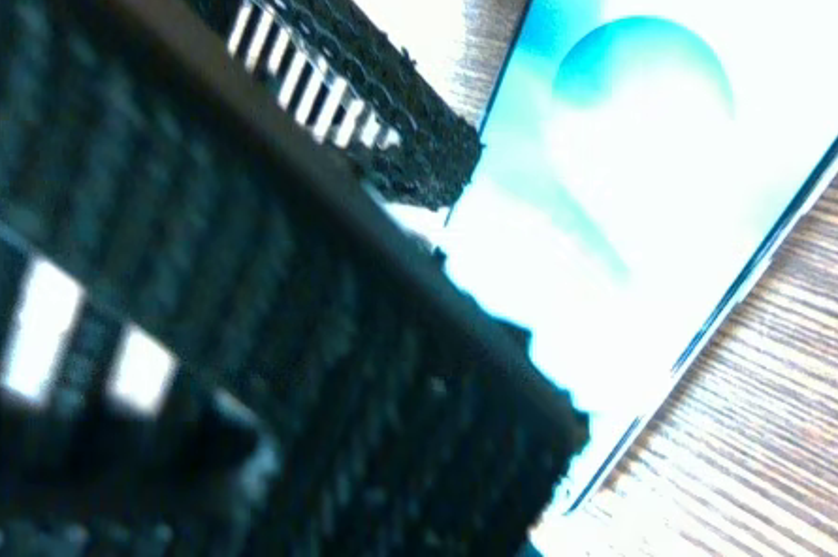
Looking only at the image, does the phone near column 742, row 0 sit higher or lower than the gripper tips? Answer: higher
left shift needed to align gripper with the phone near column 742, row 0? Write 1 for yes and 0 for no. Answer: 0
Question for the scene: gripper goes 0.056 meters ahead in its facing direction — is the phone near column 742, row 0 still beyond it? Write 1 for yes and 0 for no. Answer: 0
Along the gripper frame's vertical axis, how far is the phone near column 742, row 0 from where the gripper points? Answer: up by 0.061 meters
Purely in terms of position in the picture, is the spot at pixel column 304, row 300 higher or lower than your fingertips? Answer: higher
